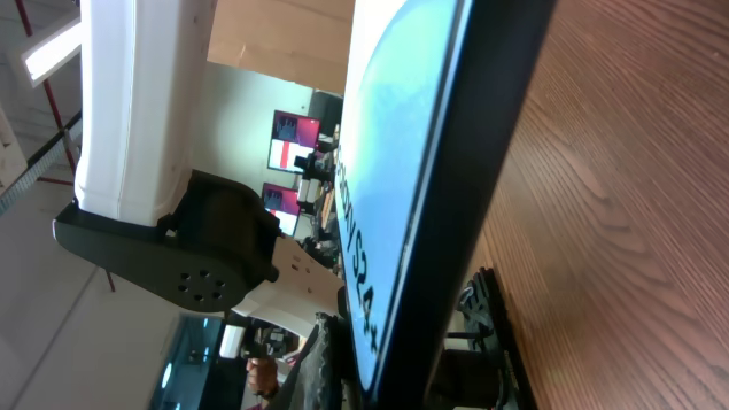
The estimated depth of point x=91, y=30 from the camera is 17.7 cm.
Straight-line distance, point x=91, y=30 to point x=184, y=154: 8.1 cm.
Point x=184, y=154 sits 23.7 cm from the camera.
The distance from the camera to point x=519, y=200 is 51.4 cm.
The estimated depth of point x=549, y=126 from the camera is 48.0 cm.
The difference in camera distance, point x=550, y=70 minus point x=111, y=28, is 32.3 cm.
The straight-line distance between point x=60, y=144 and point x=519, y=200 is 381.7 cm.
